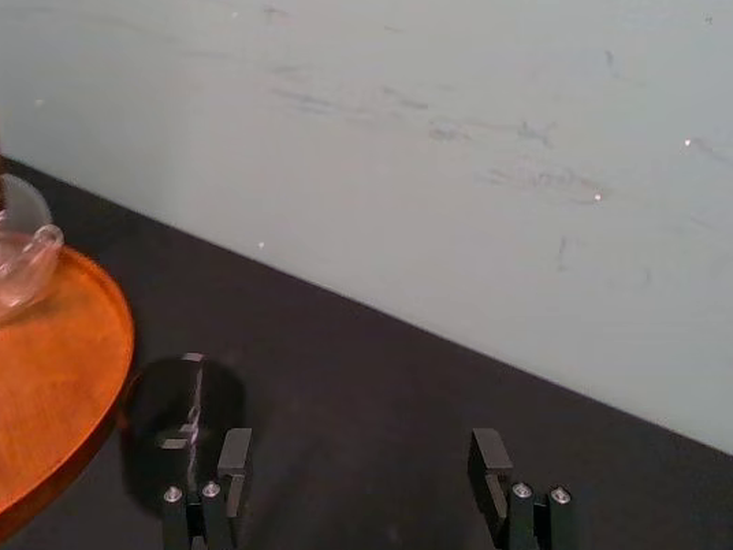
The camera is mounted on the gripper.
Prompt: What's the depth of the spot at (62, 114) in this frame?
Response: 56.0 cm

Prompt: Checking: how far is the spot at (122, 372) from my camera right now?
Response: 34.9 cm

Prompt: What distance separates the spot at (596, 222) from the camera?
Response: 39.8 cm

